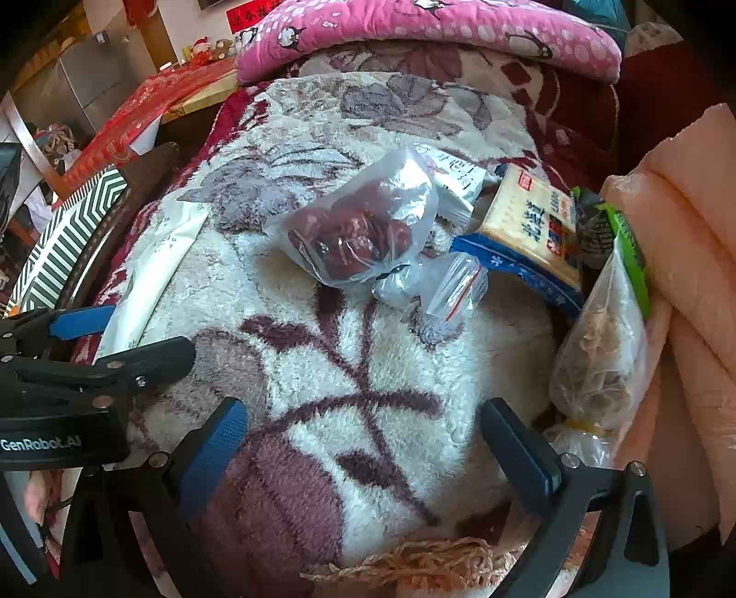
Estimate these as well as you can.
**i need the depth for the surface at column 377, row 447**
Depth: 100 millimeters.

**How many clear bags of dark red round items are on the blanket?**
Just one

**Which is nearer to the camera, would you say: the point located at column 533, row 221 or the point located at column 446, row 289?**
The point located at column 446, row 289 is in front.

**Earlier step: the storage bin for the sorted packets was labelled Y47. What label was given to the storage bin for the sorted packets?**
The storage bin was labelled Y47.

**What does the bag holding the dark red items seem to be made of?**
It seems to be made of thin, clear plastic.

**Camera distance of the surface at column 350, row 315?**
Roughly 124 millimeters from the viewpoint.

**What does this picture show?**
Black gripper jaws with blue pads reach over a patterned fleecy blanket that has several bagged and packaged items lying on it.

